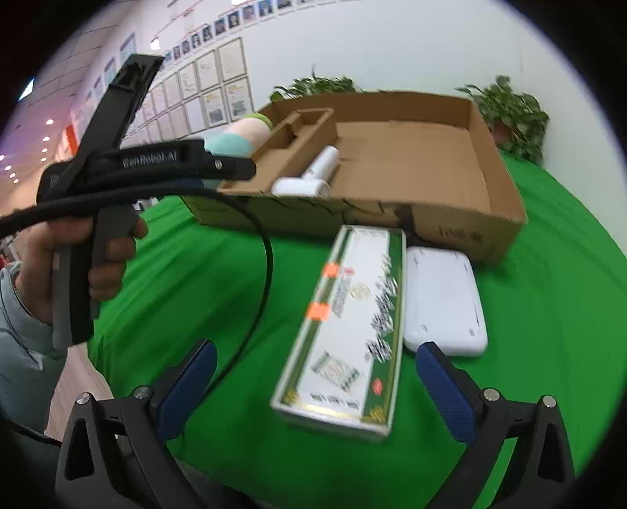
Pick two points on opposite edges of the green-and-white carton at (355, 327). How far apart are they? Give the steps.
Actual size ≈ 6.1 cm
Edges: (305, 317), (402, 338)
Apparent size = √((402 - 305)² + (338 - 317)²) = 99 px
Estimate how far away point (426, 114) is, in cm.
37.5
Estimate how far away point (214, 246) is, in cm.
29.9
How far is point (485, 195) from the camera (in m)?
0.255
